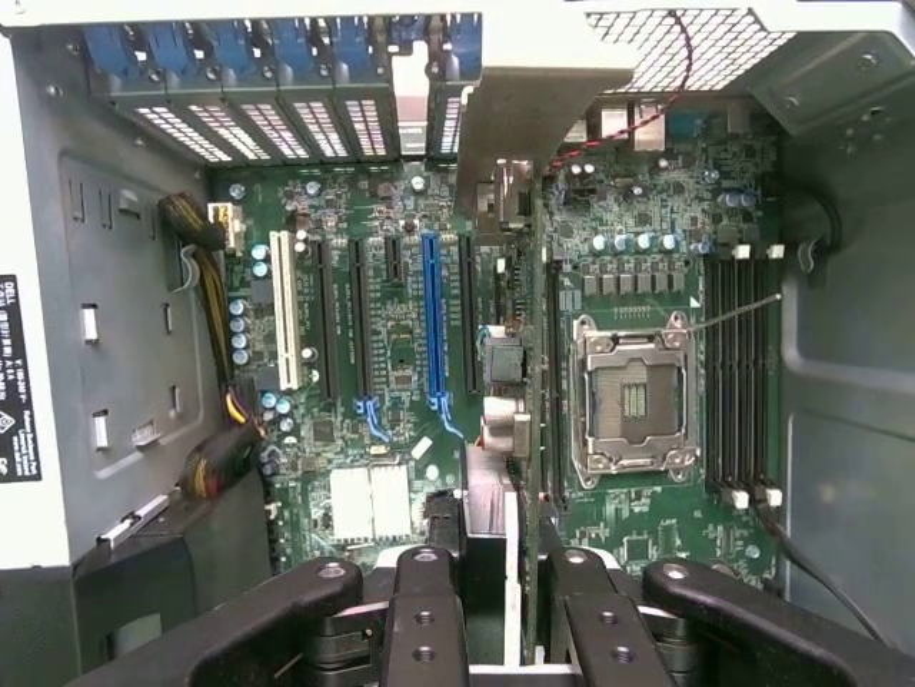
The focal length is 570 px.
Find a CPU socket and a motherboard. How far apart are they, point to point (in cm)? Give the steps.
CPU socket: at (634, 378), depth ≈ 32.6 cm
Motherboard: at (395, 328), depth ≈ 31.8 cm
Gap in the image plane ≈ 14.0 cm
Depth gap = 32.6 - 31.8 = 0.8 cm
Total distance = sqrt(gap in the image plane^2 + depth gap^2) = sqrt(14.0^2 + 0.8^2) = 14.0 cm
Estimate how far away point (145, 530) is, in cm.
21.2
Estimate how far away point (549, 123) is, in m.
0.10
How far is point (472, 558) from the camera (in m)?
0.12
